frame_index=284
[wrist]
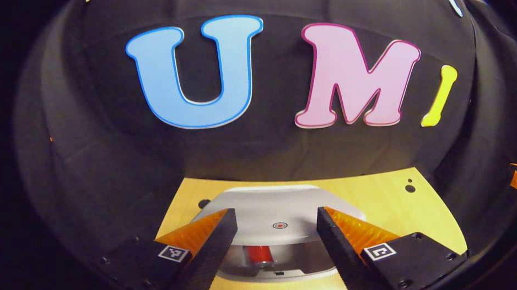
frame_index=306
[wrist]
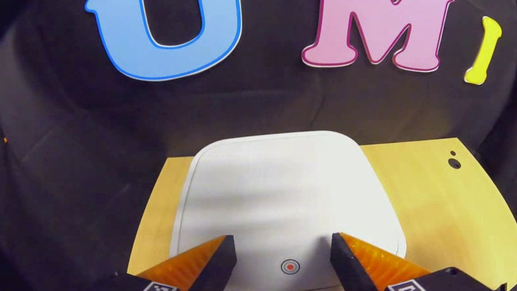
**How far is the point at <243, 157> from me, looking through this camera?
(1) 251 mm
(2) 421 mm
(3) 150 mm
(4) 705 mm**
1

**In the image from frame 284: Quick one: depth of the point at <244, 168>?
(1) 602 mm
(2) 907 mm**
1

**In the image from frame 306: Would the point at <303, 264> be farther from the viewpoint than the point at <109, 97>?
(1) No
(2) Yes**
1

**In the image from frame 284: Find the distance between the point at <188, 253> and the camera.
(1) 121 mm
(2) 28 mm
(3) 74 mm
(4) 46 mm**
3

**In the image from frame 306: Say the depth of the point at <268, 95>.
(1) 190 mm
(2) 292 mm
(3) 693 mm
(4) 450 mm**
4

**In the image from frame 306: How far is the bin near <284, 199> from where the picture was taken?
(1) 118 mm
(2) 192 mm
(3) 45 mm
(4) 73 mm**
2

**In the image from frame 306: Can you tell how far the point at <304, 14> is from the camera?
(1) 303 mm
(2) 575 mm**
1

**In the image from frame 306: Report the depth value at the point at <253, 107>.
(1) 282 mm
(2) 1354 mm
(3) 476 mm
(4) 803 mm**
3

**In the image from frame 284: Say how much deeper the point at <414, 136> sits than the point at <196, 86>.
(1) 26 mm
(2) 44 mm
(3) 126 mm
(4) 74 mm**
3

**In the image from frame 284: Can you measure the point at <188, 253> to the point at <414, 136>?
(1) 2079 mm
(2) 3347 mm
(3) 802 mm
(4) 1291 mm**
3

